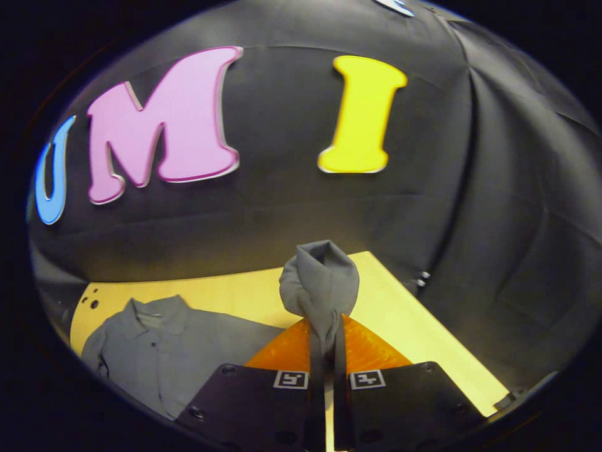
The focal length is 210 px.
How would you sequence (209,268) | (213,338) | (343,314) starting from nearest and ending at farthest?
(343,314), (213,338), (209,268)

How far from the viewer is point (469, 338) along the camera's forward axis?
480 millimetres

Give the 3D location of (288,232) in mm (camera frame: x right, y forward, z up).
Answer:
(-32, 501, -19)

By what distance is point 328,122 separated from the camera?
1.135 feet

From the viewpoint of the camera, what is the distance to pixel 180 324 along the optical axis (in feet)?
1.163

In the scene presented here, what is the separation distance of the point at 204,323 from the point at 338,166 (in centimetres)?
49.8

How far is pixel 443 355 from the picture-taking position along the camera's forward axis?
0.241 m

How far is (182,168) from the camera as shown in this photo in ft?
1.063

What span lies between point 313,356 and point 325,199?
413 millimetres

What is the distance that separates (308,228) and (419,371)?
1.519ft

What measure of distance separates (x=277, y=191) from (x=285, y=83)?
0.253 meters

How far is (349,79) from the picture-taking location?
290 mm

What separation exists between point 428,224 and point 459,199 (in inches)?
6.25

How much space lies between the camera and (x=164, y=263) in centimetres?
46.0

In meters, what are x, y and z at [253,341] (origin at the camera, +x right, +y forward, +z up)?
(-0.103, 0.331, -0.257)

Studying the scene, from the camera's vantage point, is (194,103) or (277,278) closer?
(194,103)

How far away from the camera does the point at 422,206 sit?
0.555 m

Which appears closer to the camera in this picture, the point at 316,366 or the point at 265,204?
the point at 316,366

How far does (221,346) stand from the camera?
31.2 centimetres

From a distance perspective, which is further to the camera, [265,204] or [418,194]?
[418,194]

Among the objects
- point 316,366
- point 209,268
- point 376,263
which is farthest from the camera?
point 376,263

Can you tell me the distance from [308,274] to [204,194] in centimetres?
32.5

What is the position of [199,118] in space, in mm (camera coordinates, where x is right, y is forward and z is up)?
(-188, 276, 213)
